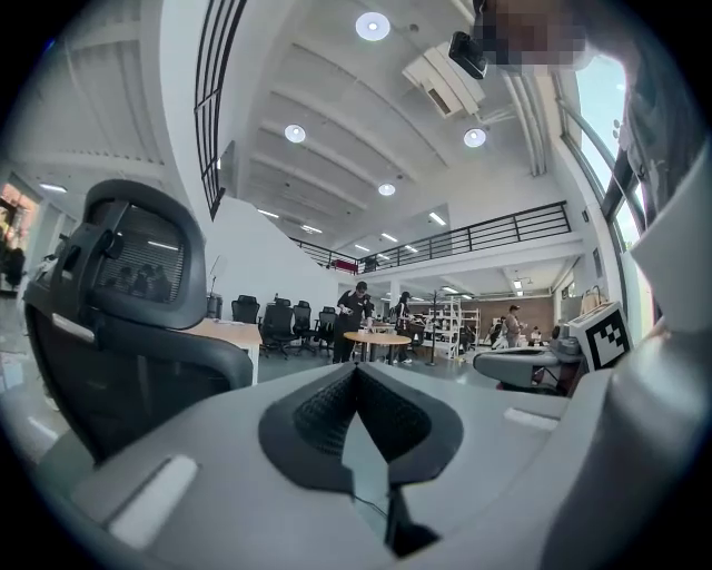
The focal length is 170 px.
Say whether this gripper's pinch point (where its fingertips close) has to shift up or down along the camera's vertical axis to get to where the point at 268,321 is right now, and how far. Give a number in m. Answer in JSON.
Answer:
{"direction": "down", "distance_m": 0.788}

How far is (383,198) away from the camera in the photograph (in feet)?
23.093

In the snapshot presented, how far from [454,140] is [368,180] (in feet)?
11.097

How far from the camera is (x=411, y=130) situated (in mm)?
3710

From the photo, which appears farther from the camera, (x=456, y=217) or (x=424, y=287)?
(x=424, y=287)

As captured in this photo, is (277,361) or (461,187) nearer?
(277,361)

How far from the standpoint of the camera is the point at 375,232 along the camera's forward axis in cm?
760.3

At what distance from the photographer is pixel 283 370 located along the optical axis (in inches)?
92.33

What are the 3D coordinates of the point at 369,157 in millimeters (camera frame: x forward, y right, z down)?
(4996, 463, -4317)

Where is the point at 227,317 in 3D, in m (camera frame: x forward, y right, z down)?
(3.336, -3.023, 0.827)

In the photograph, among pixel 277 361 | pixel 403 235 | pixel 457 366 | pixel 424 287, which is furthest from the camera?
pixel 403 235

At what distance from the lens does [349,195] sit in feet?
22.974

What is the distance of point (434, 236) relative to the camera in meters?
4.923

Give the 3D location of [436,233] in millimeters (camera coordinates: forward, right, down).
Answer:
(8071, 4170, -2576)

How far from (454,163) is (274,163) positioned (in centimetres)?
629.5

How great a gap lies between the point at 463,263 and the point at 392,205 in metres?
4.035

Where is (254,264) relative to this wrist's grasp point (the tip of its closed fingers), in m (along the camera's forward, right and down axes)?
(3.753, -2.597, -0.517)

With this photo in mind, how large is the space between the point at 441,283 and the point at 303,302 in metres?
5.307

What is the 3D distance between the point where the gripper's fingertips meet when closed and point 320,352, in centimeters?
415.5

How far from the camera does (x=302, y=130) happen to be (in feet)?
9.897

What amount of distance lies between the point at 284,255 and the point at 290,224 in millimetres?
5580

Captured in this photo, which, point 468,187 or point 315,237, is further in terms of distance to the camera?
point 315,237

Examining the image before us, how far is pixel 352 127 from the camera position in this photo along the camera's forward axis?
12.473ft

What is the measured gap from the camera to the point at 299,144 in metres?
4.474

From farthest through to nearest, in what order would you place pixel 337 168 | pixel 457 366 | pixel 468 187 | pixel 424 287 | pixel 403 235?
pixel 403 235
pixel 424 287
pixel 337 168
pixel 468 187
pixel 457 366

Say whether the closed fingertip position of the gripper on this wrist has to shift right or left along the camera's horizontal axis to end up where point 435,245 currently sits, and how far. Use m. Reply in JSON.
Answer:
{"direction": "right", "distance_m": 2.720}

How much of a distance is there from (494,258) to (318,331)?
179.64 inches
